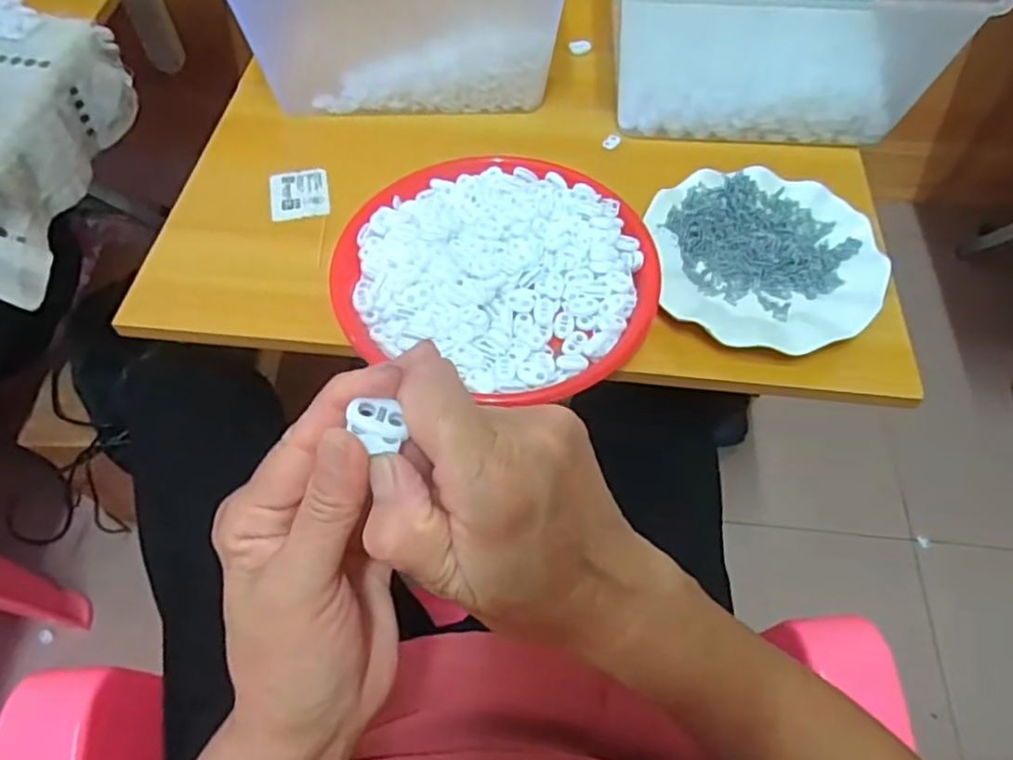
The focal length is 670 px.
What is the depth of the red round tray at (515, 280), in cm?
50.7
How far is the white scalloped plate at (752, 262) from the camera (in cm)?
52.2
